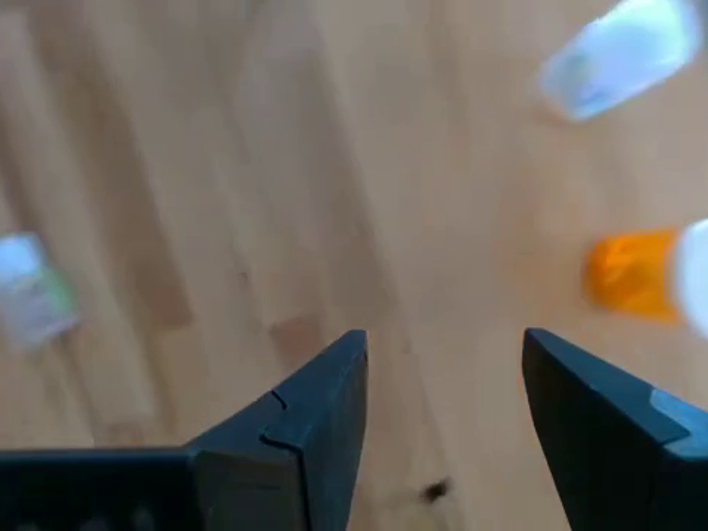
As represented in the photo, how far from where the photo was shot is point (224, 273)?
350 mm

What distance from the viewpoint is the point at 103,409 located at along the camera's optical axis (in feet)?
1.124

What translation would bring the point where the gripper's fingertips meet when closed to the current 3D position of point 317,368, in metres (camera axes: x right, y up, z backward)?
(-0.029, 0.001, 0.022)

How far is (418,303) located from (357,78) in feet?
0.571

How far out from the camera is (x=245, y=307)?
1.153 ft

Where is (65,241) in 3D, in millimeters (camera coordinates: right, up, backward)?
(-191, 16, -340)

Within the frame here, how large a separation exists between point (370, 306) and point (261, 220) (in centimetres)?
10.1

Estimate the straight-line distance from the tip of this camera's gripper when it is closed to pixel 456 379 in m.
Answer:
0.276

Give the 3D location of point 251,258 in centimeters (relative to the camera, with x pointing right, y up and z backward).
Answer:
(-7.2, 0.5, -35.2)

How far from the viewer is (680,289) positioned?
0.530ft

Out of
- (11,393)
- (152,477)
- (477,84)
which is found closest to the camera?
(152,477)

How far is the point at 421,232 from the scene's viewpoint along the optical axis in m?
0.364

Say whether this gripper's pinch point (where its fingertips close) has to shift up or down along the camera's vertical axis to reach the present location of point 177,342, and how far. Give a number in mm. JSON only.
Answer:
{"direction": "down", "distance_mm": 35}

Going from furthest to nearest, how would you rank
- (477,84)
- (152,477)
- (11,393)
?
(11,393)
(477,84)
(152,477)

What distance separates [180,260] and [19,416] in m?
0.143

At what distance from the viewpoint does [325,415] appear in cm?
6.8

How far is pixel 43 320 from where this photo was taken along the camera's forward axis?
32.1 cm

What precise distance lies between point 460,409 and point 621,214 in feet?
0.673

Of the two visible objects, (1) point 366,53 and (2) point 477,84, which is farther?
(1) point 366,53

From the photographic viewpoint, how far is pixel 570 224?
0.729 ft

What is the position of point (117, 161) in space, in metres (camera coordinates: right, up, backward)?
(-0.159, 0.071, -0.343)

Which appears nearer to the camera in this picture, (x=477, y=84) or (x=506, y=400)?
(x=477, y=84)

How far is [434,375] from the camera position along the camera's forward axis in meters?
0.366

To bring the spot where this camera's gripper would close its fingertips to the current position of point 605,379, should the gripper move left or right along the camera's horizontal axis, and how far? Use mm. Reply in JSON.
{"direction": "right", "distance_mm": 19}

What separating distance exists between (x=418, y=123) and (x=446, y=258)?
0.168 metres

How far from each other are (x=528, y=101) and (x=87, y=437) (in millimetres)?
348
